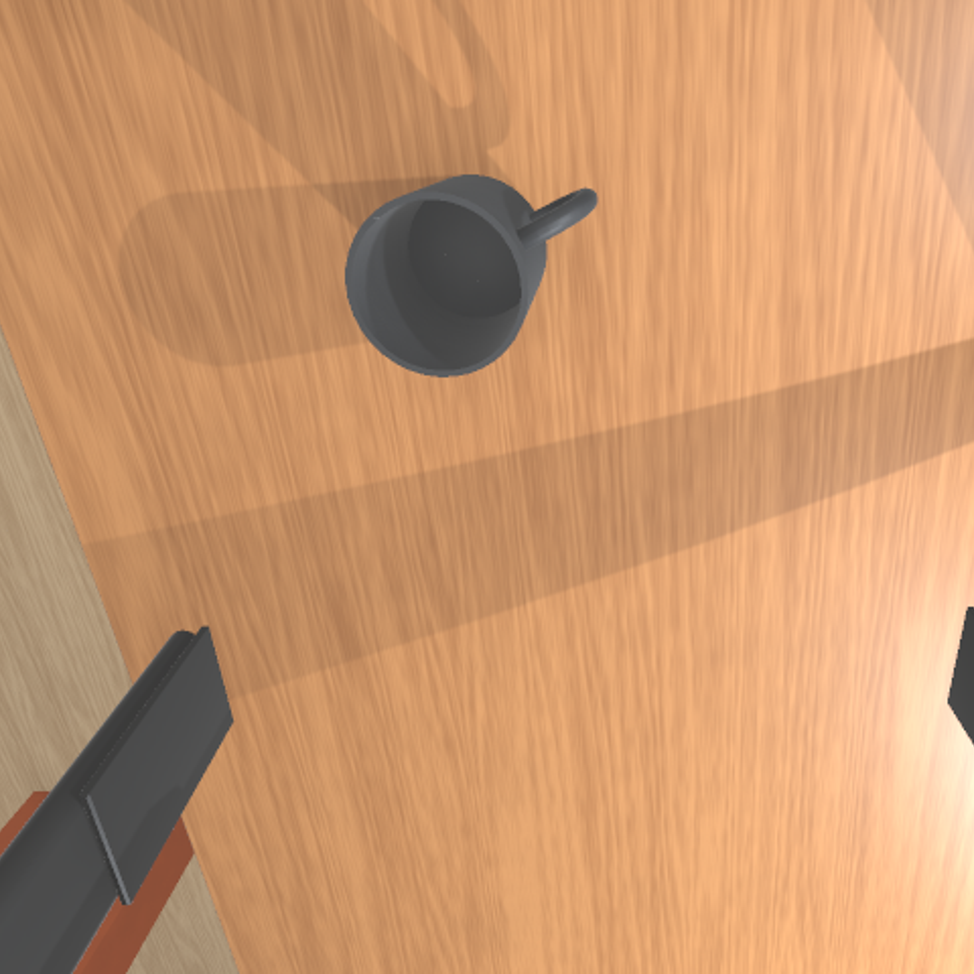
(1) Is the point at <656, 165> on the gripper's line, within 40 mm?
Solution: No.
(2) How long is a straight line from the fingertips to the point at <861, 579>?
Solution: About 447 mm.
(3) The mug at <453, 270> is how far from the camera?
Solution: About 448 mm.
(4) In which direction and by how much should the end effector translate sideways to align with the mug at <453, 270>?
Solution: 71 mm left.
